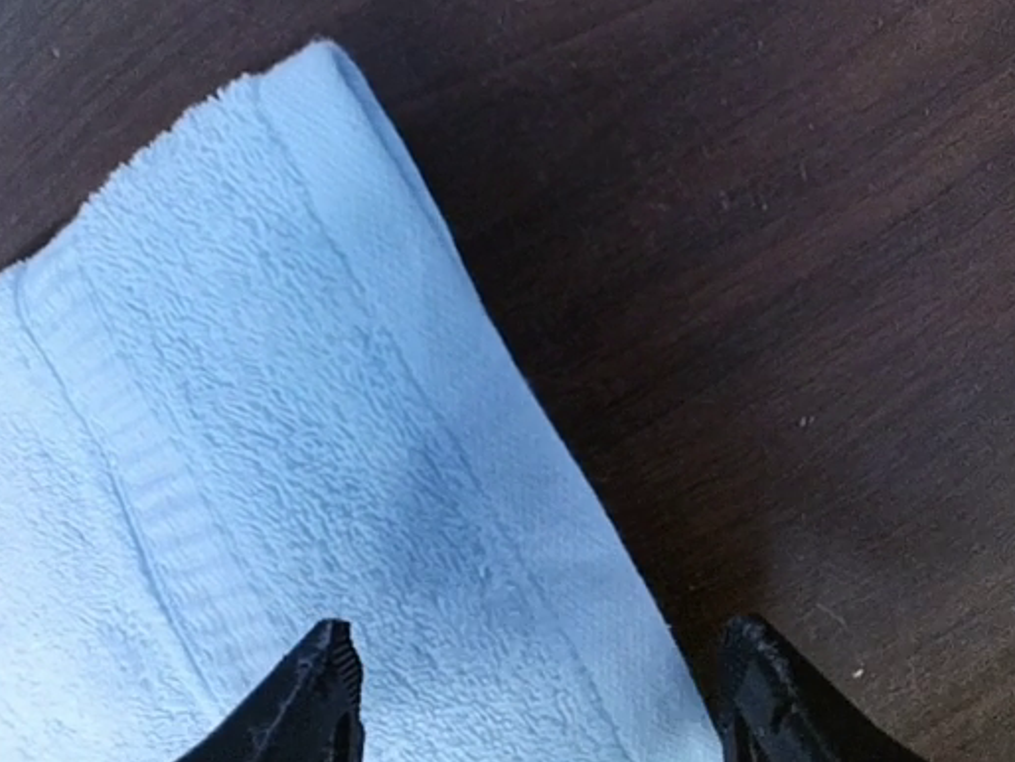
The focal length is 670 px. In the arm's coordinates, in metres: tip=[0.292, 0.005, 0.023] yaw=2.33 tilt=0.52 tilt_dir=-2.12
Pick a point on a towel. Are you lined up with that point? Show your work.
Towel: at (239, 417)
Where the gripper would land: (542, 645)
Error right in the image ≈ -0.049 m
Error up in the image ≈ 0.035 m
Image right, in the arm's axes = (cos(yaw), sin(yaw)) = (cos(2.33), sin(2.33)) = (-0.688, 0.725)
Image up, in the arm's axes = (-sin(yaw), cos(yaw)) = (-0.725, -0.688)
Move = error right × image right + error up × image up = -0.049 × (-0.688, 0.725) + 0.035 × (-0.725, -0.688) = (0.008, -0.060) m
Target = tip + move = (0.292, 0.005) + (0.008, -0.060) = (0.300, -0.055) m
Distance to move = √(0.008² + (-0.060)²) = 0.061 m
Lined up (within 0.02 m)? 0.061 ≥ 0.02, so no
